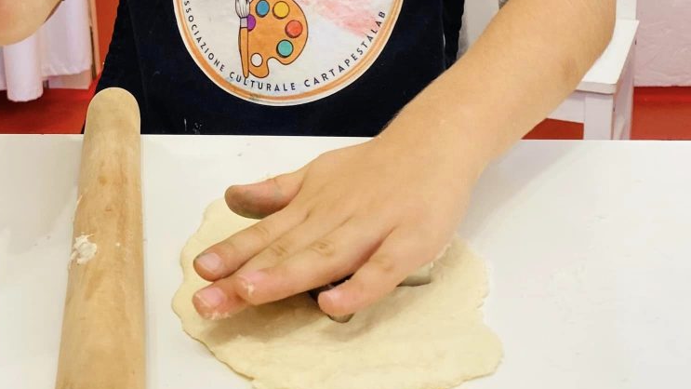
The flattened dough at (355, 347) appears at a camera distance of 707 millimetres.
